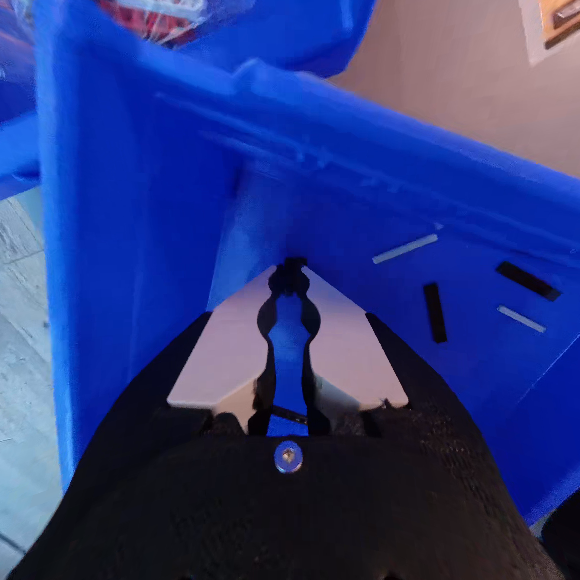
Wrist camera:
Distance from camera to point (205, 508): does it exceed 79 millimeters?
No
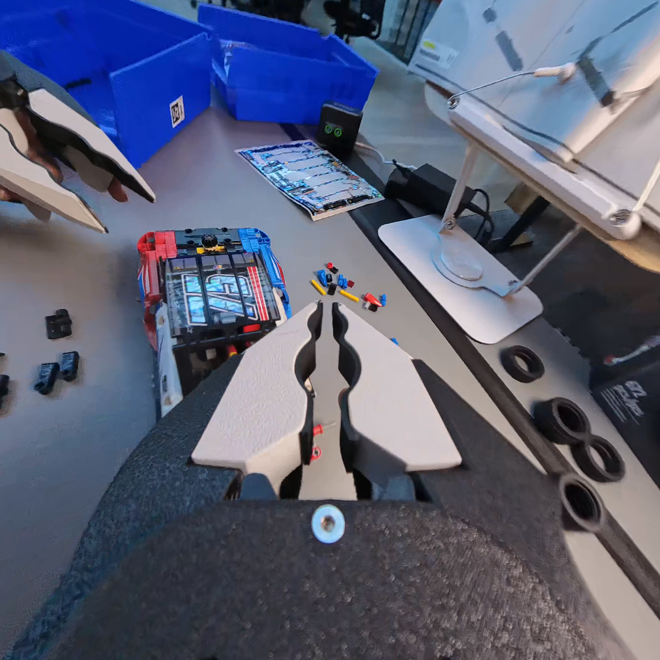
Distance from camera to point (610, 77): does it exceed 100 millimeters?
Yes
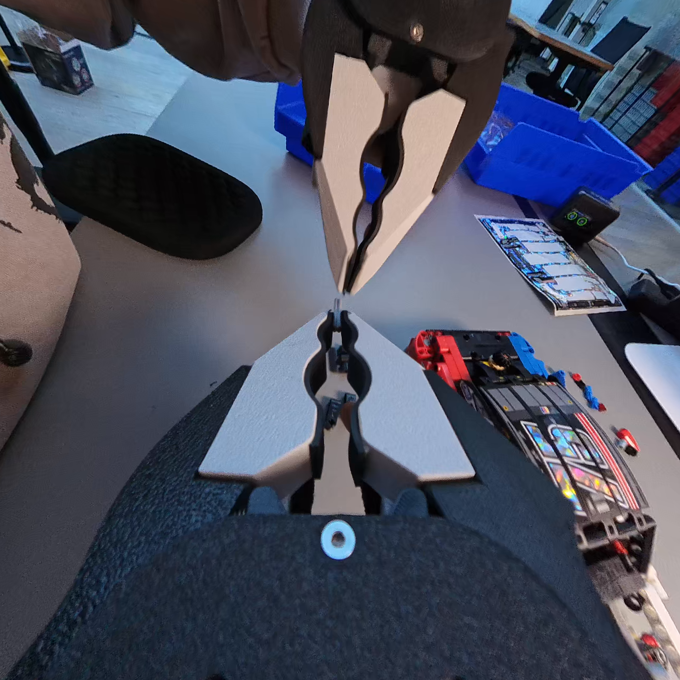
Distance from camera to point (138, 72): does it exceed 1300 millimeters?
Yes
